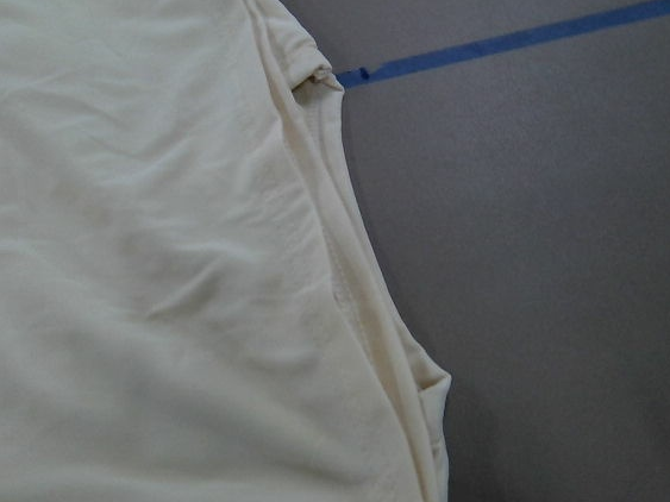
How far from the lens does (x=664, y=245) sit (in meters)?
0.217

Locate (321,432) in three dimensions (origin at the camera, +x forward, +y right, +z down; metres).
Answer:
(0.205, -0.005, 0.068)

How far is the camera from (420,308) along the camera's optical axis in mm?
225

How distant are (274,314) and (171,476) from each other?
7.2 cm

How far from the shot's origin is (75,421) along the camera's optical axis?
0.711 ft

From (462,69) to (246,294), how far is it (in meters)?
0.149

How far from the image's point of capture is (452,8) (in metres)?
0.281

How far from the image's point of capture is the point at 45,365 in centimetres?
22.8

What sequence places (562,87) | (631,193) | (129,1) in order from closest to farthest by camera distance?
1. (631,193)
2. (562,87)
3. (129,1)

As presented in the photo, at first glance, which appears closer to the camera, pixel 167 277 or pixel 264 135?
pixel 167 277

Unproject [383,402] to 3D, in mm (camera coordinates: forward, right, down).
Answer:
(204, 18, 57)

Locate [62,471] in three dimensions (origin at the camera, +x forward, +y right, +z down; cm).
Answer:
(20.9, -10.4, 8.4)

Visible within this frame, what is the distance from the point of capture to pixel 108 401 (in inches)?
8.61

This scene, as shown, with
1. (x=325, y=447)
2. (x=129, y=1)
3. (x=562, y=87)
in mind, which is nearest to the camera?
(x=325, y=447)

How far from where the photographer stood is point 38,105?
301 mm

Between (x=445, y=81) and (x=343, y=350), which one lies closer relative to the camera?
(x=343, y=350)

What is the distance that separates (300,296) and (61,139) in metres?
0.157

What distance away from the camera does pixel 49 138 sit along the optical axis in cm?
28.7

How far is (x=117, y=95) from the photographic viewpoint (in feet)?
0.960

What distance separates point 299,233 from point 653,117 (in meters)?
0.163

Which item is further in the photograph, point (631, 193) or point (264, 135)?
point (264, 135)

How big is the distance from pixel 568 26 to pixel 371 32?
0.095 metres

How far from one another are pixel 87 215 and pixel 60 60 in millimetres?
112
